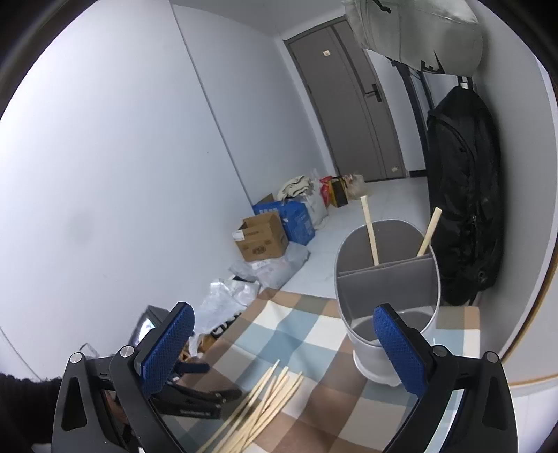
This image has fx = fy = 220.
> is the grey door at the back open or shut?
it's shut
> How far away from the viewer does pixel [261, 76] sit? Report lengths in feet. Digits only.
5.1
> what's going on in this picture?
a gripper with black and blue fingers is over a checkered surface with some light-coloured sticks and a divided container, with bags, boxes and a door in the background.
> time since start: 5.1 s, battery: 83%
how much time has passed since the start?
5.1 seconds have passed since the start.
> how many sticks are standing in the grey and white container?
there are two sticks in it.
